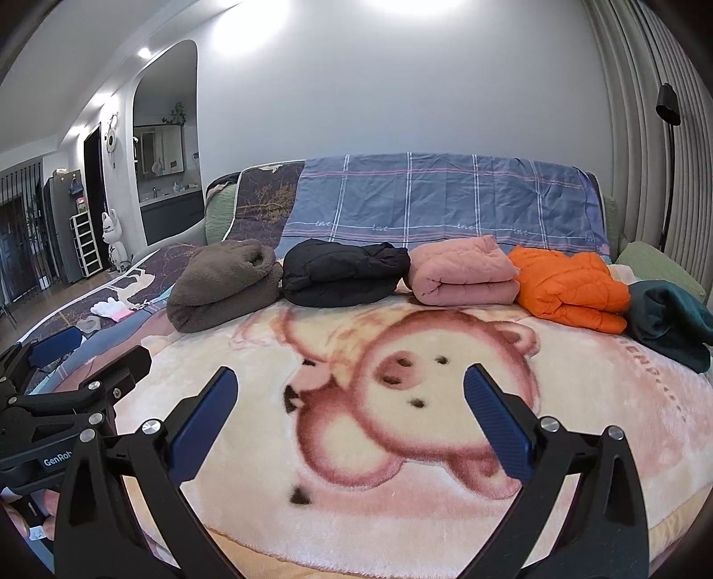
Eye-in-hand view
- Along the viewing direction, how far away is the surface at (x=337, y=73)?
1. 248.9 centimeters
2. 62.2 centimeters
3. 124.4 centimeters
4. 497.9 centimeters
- 3
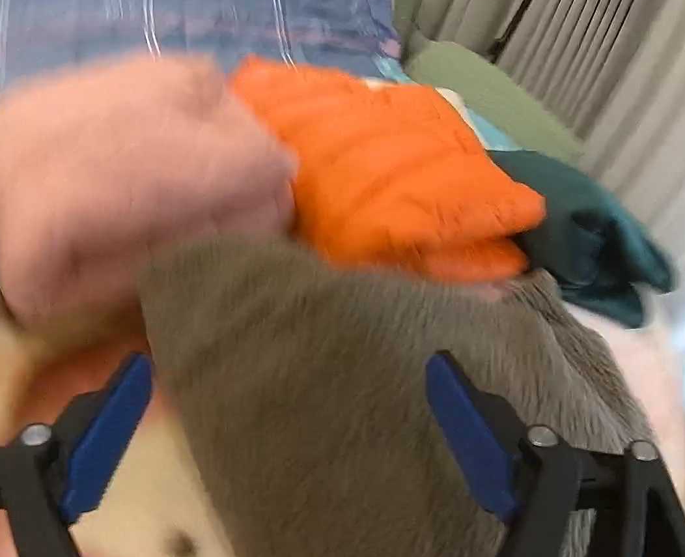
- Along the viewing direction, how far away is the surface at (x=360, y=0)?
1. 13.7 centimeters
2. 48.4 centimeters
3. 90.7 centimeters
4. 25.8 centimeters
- 3
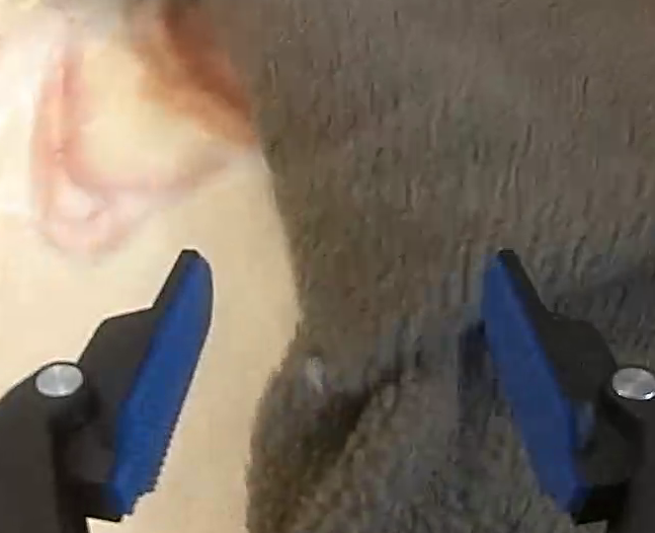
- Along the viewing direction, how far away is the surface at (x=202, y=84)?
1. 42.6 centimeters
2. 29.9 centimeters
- 2
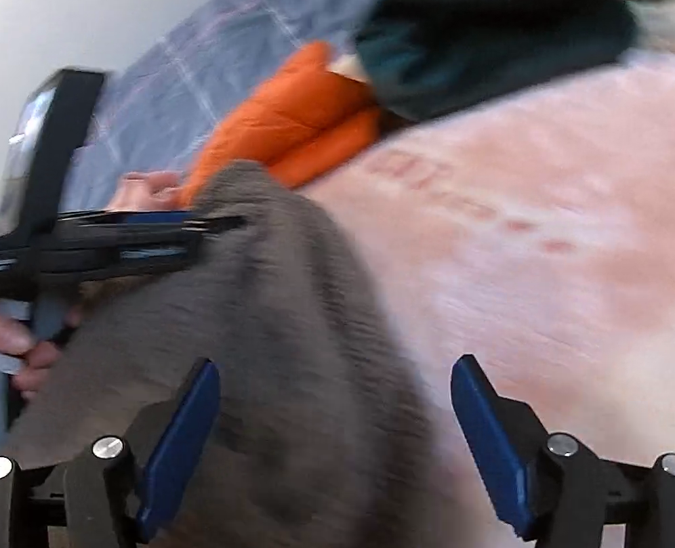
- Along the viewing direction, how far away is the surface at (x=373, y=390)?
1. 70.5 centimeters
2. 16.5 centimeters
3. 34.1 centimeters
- 2
